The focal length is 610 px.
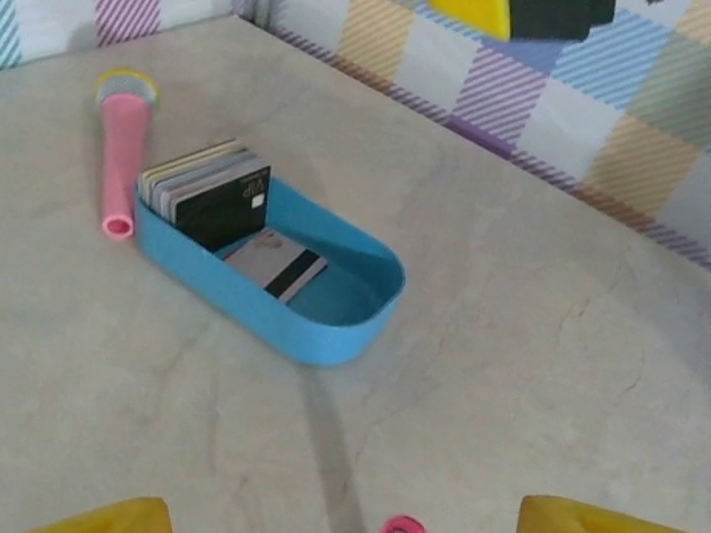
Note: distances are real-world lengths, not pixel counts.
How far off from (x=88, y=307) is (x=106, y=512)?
314mm

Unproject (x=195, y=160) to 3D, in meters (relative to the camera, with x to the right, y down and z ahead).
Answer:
(-0.109, -0.072, 0.411)

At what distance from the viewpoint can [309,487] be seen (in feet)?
1.03

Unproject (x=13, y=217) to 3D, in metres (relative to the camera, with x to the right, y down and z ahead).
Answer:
(-0.235, -0.034, 0.408)

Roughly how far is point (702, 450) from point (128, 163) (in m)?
0.46

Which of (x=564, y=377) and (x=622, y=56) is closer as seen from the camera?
(x=564, y=377)

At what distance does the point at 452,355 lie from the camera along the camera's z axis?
1.382ft

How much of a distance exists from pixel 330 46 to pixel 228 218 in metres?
0.47

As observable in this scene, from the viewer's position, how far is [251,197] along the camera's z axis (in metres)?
0.43

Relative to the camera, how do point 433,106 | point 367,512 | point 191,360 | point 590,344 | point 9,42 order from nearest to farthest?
point 367,512, point 191,360, point 590,344, point 9,42, point 433,106

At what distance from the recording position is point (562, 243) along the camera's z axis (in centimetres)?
57.4

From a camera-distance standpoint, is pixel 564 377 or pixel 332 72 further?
pixel 332 72

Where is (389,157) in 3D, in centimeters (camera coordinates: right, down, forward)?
(3.3, -10.8, 61.0)

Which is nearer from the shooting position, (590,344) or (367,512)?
(367,512)

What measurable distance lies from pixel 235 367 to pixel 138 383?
0.06m

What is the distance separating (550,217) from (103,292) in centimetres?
42.4

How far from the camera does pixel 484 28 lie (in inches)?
10.04

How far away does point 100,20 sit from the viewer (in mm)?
626

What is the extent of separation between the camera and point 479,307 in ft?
1.54

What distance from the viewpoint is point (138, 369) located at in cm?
34.3

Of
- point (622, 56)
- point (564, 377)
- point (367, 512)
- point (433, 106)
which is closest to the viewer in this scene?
point (367, 512)

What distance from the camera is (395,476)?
33.5 cm

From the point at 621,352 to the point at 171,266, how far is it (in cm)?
34.6
